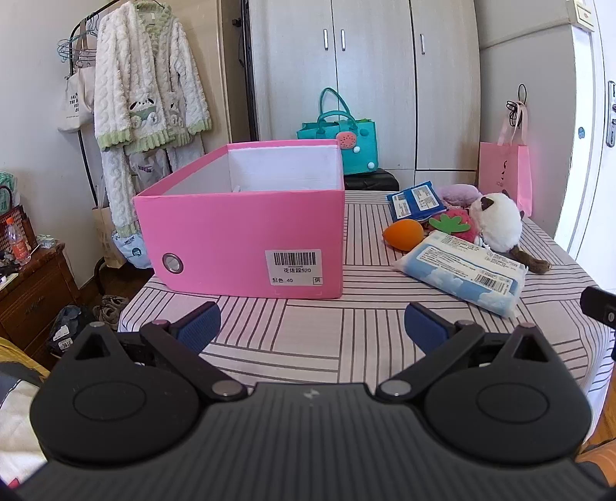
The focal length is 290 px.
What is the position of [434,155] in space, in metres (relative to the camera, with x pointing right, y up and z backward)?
(0.581, 0.385, -1.218)

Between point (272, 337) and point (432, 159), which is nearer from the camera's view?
point (272, 337)

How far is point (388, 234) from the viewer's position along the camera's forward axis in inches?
13.83

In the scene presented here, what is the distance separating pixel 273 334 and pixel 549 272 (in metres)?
0.35

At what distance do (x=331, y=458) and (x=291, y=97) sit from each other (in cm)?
125.2

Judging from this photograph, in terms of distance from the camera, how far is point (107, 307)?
1099mm

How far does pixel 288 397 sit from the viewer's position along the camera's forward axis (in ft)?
0.18

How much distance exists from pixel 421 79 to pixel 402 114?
0.632 feet

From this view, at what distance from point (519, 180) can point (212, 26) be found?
4.773ft

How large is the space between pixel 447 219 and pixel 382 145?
0.95 meters

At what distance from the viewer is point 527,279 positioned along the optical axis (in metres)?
0.27

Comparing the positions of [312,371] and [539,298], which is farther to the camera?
[539,298]

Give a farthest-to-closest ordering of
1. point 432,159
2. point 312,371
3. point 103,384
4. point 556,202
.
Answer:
point 432,159
point 556,202
point 312,371
point 103,384

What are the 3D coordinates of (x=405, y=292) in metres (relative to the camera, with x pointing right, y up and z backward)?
(0.096, -0.055, -0.276)

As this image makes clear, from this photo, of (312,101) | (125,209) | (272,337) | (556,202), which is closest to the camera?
(272,337)

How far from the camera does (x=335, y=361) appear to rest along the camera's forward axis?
0.677 ft

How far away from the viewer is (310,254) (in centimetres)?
25.0

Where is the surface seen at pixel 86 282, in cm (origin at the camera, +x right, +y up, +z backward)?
(-122.0, -24.2, -120.3)

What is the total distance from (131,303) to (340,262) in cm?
23.3

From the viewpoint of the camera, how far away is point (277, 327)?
24.4 cm

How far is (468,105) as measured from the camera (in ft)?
3.60

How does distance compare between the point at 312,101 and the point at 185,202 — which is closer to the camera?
the point at 185,202

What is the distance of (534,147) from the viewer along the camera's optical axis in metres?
0.75
